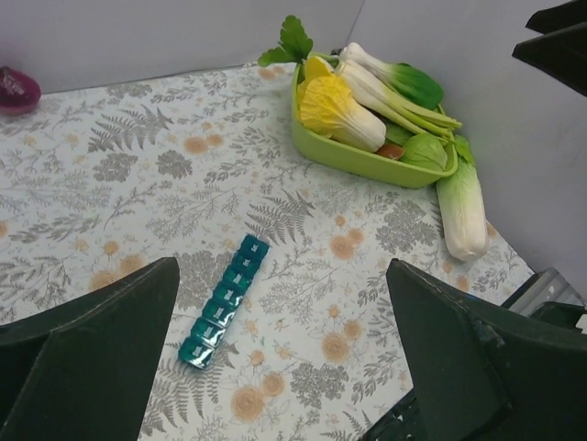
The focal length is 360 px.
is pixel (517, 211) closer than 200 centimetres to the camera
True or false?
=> True.
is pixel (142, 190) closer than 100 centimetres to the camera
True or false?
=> True.
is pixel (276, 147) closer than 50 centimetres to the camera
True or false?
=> False.
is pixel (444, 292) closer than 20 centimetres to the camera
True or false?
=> True.
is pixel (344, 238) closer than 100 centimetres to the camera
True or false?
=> True.
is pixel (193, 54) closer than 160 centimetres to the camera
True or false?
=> True.
